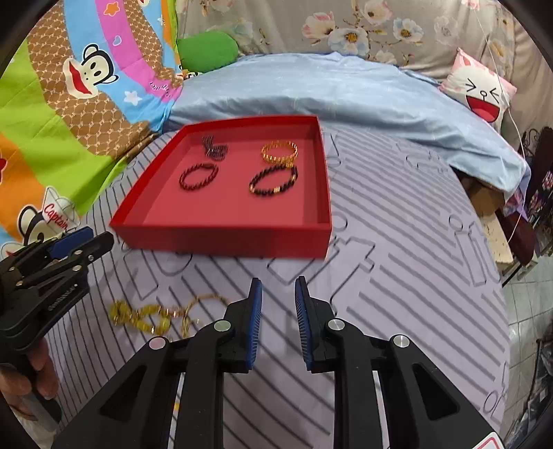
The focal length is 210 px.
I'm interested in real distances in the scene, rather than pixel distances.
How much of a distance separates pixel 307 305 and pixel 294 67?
0.901 m

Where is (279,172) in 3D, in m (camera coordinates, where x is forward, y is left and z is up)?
(0.292, -0.002, 0.084)

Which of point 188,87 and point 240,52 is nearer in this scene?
point 188,87

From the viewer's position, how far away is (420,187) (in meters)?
0.260

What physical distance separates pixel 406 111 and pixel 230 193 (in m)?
0.463

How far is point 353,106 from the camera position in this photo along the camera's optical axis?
1.334 feet

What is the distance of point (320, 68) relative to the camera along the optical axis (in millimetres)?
669

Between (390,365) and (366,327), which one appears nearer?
(390,365)

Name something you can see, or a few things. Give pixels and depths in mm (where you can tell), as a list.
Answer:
- yellow bead bracelet (138, 316)
- red tray (221, 238): 186 mm
- floor (532, 294)
- thin gold bangle (200, 304)

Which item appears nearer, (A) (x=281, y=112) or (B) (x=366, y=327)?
(B) (x=366, y=327)

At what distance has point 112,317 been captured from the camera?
0.174 meters

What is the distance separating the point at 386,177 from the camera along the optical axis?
276mm

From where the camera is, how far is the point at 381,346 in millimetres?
69

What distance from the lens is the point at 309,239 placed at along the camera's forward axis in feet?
0.576

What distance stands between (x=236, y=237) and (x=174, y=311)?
0.322 feet

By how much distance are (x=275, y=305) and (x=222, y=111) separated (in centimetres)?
48.9

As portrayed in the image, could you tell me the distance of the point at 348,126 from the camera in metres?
0.441

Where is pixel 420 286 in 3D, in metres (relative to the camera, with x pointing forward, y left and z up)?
(0.174, -0.143, -0.055)
